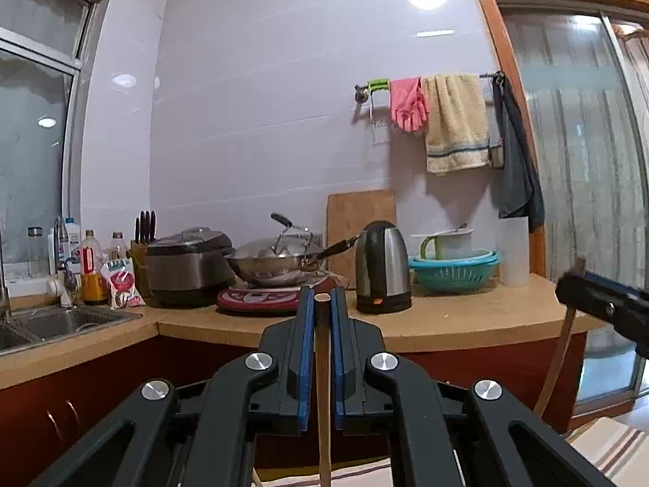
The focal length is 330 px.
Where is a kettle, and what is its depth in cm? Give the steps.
Location: (382, 269)
Endpoints: (355, 269), (408, 265)
Apparent size = sqrt((408 - 355)^2 + (269 - 265)^2) = 53 px
Physical size ≈ 13.9 cm
Distance = focal length * physical size / apparent size = 330 * 13.9 / 53 = 86.5 cm
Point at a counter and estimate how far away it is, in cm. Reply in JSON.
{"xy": [457, 315], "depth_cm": 70.4}
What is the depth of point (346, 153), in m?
1.263
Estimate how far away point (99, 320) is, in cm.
77.2
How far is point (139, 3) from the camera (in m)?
1.401
